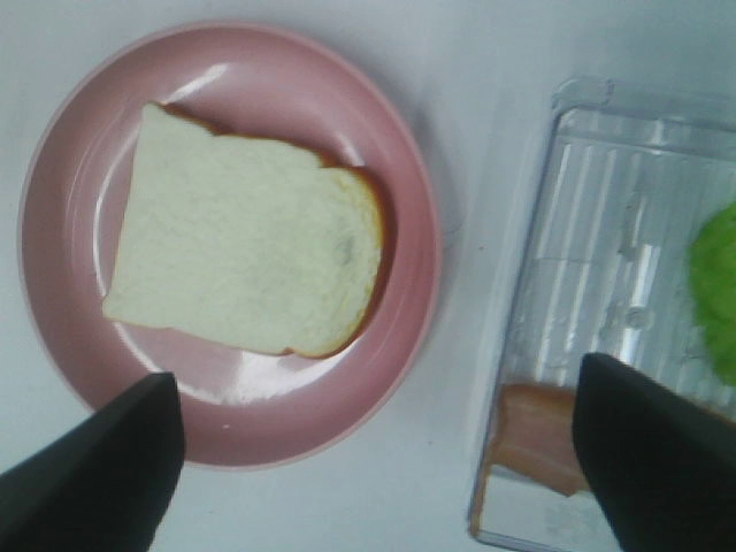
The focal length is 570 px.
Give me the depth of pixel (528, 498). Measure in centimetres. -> About 29.7 centimetres from the camera.
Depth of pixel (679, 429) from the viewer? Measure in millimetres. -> 87 millimetres, roughly.
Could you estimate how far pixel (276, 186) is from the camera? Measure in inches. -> The camera is 10.5 inches from pixel (276, 186).
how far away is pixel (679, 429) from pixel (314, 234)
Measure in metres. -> The distance is about 0.198 metres.
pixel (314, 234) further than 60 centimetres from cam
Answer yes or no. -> no
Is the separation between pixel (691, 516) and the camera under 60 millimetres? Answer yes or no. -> no
